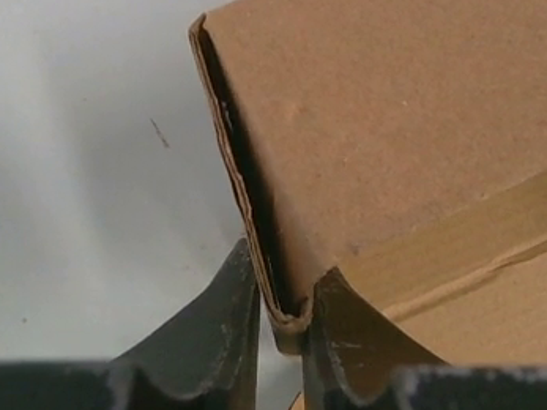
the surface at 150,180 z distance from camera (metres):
0.183
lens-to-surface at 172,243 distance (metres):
0.183
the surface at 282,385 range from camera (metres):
0.182
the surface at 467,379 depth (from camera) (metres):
0.034
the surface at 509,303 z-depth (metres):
0.179
